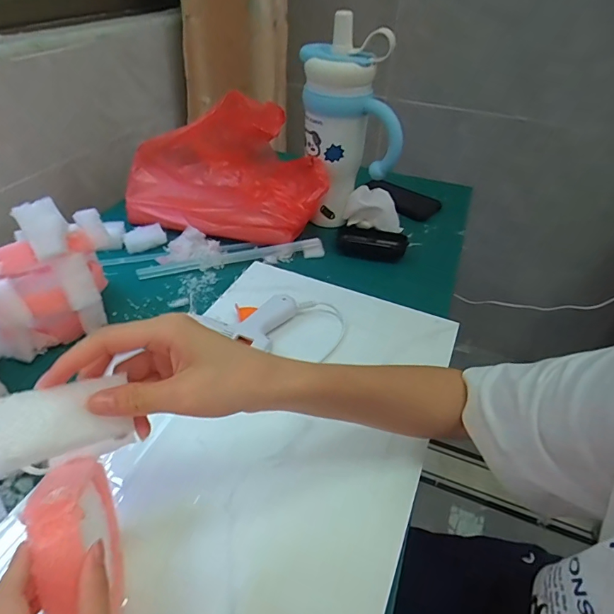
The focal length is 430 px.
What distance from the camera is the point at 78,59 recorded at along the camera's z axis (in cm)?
72.9

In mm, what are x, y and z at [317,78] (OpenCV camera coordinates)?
(15, -310, 581)

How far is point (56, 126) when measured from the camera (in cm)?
74.4

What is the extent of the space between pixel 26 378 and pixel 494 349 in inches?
55.53

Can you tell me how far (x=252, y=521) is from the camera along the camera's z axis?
364 mm

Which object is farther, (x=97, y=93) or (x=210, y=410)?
(x=97, y=93)

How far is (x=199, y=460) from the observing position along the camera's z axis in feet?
1.231

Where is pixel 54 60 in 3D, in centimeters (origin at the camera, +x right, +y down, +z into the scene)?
(-41.0, -40.0, 69.6)

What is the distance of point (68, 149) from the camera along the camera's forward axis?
779mm

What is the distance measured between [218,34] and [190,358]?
950mm

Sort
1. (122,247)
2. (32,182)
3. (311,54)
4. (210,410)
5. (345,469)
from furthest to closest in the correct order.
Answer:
(32,182), (122,247), (311,54), (345,469), (210,410)

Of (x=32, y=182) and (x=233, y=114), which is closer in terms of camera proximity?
(x=233, y=114)

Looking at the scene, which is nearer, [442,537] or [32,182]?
[442,537]

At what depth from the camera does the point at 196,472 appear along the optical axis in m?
0.369

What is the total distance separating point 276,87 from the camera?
3.479 ft

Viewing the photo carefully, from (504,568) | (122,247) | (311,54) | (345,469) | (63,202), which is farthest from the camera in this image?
(63,202)

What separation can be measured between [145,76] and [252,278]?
23.06 inches

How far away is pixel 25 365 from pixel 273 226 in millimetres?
370

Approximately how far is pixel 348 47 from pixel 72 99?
0.499 metres

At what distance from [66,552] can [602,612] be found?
1.003 feet

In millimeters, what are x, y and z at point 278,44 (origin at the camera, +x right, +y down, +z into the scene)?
(-64, -581, 953)

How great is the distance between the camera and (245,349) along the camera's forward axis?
0.261 metres

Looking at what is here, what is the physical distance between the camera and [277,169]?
0.673 m
